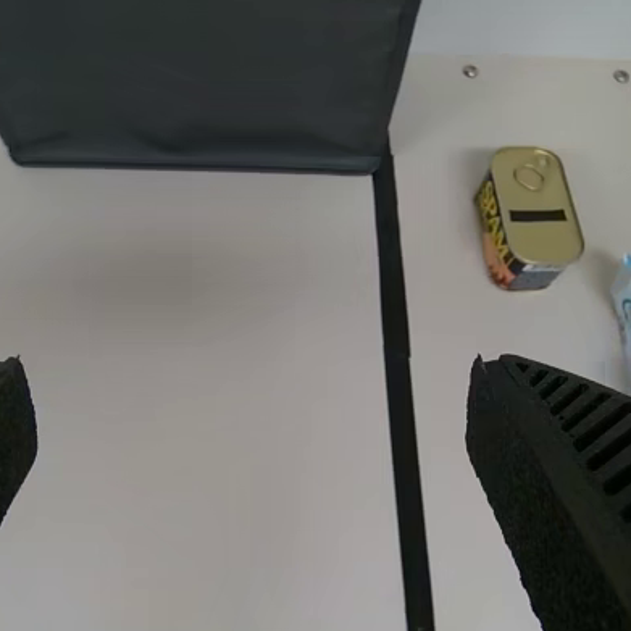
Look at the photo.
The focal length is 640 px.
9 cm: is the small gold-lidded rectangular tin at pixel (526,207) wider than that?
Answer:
No.
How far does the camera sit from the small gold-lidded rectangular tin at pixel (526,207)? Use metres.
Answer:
0.453 m.
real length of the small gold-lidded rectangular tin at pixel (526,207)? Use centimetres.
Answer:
10.7 cm.
